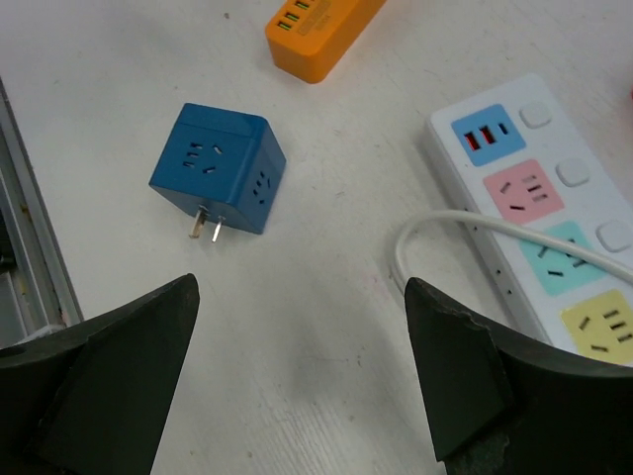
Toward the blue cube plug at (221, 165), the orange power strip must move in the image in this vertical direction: down.
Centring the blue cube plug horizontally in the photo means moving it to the right.
